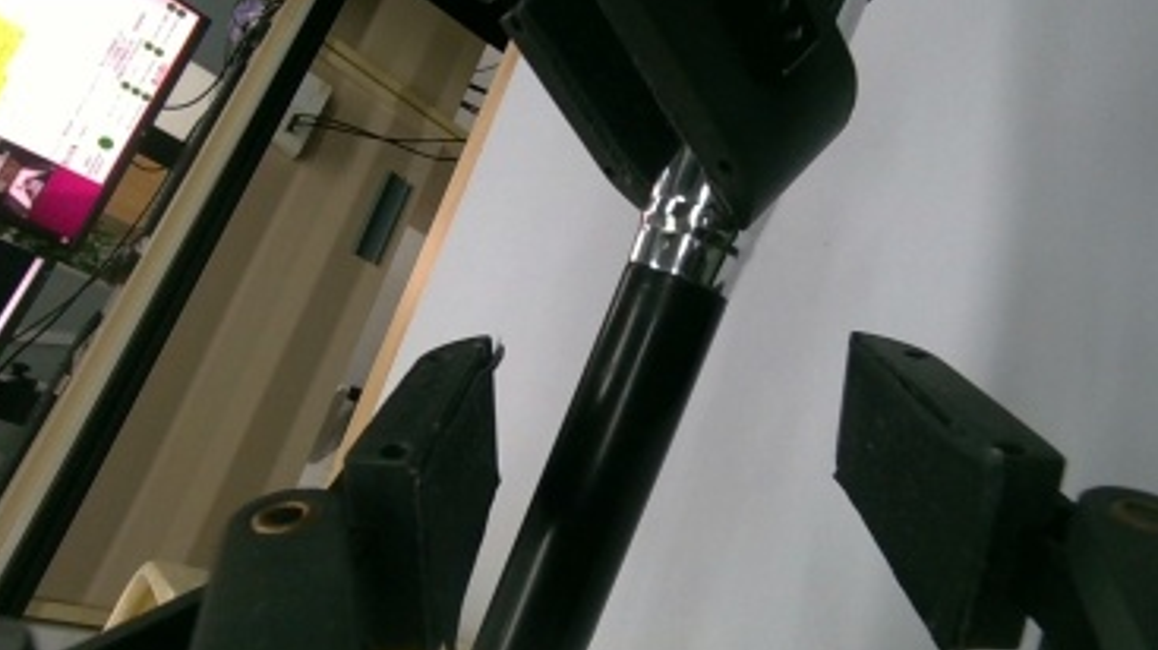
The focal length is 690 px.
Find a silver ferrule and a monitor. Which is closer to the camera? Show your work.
Silver ferrule: at (686, 244), depth ≈ 9.9 cm
Monitor: at (58, 61), depth ≈ 140.5 cm
Depths: 9.9 < 140.5
Answer: silver ferrule
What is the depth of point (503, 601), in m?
0.102
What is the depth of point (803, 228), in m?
0.223
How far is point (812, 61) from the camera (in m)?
0.087
